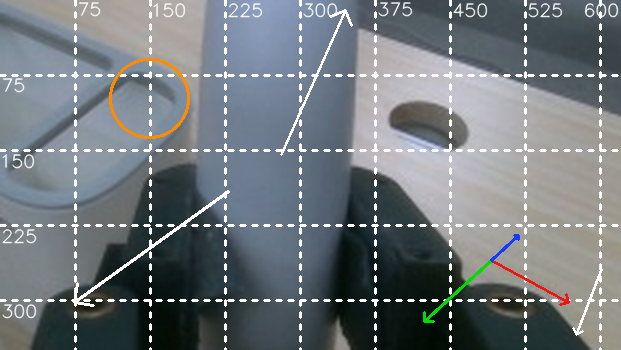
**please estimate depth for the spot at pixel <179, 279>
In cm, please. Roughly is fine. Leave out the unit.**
7

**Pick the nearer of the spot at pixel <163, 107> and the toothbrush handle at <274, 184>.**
toothbrush handle at <274, 184>

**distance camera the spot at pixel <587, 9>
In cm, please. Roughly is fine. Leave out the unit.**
199

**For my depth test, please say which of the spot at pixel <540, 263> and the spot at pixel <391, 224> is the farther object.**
spot at pixel <540, 263>

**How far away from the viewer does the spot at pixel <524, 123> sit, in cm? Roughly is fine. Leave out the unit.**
41

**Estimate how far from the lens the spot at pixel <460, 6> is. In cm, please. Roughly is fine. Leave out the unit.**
191

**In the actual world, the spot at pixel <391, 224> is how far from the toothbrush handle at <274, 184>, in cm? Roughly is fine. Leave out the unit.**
2

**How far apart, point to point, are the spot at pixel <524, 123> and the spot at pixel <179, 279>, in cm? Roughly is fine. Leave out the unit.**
37

